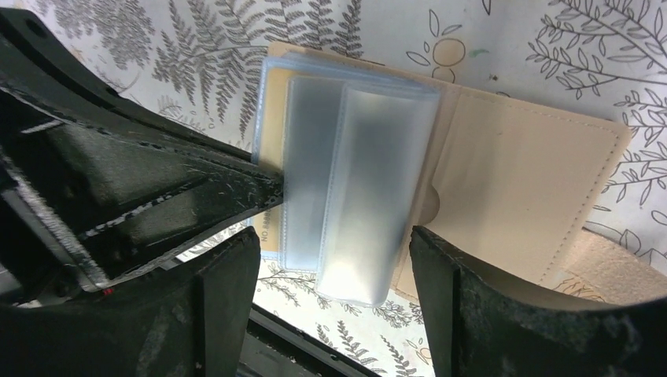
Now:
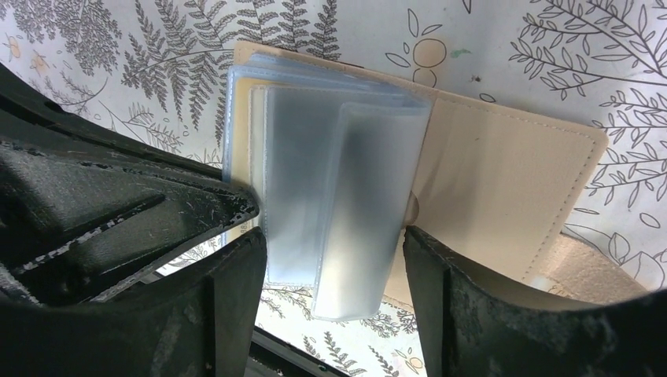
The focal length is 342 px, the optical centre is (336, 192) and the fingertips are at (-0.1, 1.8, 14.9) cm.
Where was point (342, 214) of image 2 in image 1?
[349, 199]
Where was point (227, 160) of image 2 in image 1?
[258, 147]
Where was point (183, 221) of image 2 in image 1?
[222, 202]
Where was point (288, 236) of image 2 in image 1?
[303, 222]
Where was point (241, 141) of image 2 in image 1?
[273, 127]
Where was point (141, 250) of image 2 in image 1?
[183, 226]
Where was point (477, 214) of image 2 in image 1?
[495, 207]
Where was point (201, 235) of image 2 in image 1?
[238, 215]
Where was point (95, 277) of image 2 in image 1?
[142, 249]
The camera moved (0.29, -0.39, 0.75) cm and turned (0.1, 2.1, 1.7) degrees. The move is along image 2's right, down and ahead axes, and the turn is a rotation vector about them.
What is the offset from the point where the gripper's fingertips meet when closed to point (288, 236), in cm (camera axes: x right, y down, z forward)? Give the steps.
Same point in image 1: (303, 222)
Lens distortion: small
Without the rotation = (303, 222) rotated by (-0.1, -2.1, -1.7) degrees = (291, 224)
Disparity in y = 224 - 236 = -12 px
Pixels from centre = 224 - 192 = 32 px
Depth = (focal length * move down - pixels from centre * move ahead) / disparity = (342 * (-0.39) - 32 * 0.75) / (-12) = (-133.38 - 24) / (-12) = -157.38 / (-12) = 13.1 cm
Right of the camera = (x - centre x) * depth / focal length = (288 - 336) * 13.1 / 342 = -1.8 cm
Down from the camera = (y - centre y) * depth / focal length = (236 - 192) * 13.1 / 342 = 1.7 cm
From the fingertips = (right, down, depth) - fingertips = (-1.8, 1.7, 13.1) - (-0.1, 1.8, 14.9) = (-1.7, -0.1, -1.8) cm
Between the fingers? maybe
